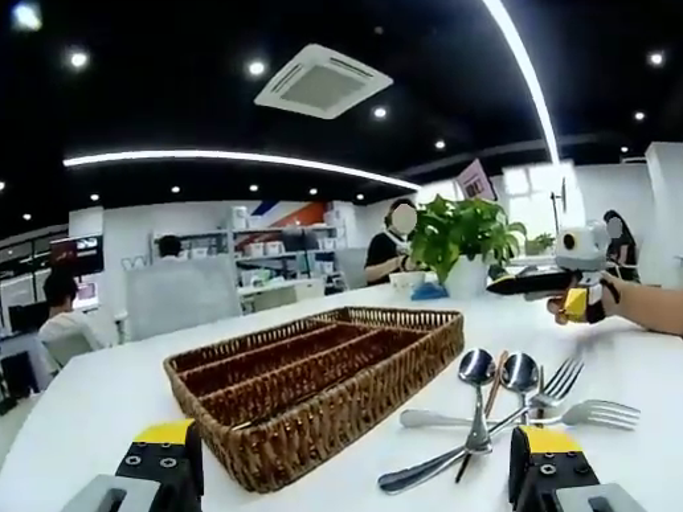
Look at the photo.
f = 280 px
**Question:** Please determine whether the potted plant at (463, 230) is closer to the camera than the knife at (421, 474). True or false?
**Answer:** False

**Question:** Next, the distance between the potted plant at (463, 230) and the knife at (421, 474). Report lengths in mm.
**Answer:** 671 mm

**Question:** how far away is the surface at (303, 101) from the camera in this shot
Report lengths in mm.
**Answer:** 2109 mm

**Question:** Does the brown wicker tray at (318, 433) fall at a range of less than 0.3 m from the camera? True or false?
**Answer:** True

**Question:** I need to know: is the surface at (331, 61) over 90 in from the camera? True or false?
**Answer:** False

